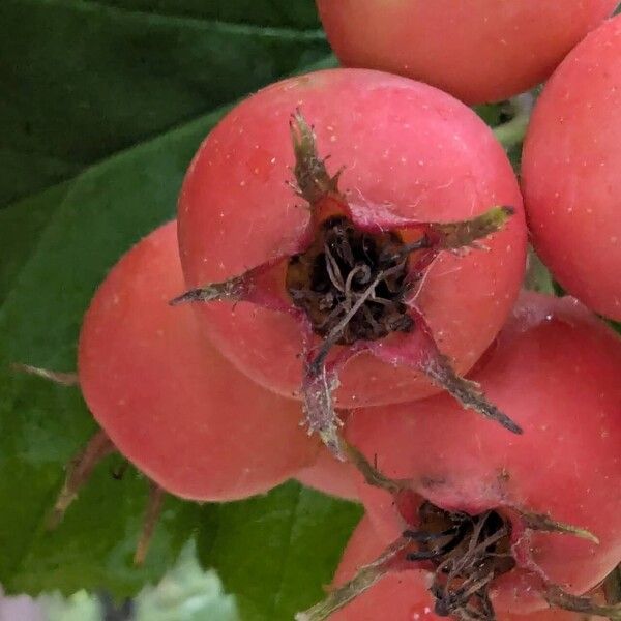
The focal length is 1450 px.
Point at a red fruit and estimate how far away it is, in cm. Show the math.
Location: (378, 190)
Edge pixels: (179, 225), (521, 215)
Apparent size = sqrt((521 - 179)^2 + (225 - 215)^2) = 342 px
Real size ≈ 1.5 cm
Distance from the camera = focal length * real size / apparent size = 1450 * 1.5 / 342 = 6.4 cm
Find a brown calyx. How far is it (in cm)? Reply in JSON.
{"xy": [352, 283], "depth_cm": 6.2}
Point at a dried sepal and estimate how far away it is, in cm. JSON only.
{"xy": [438, 368], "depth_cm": 6.1}
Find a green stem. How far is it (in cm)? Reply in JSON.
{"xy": [516, 122], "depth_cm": 8.1}
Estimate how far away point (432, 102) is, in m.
0.07
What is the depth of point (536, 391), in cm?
7.2
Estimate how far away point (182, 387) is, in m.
0.08
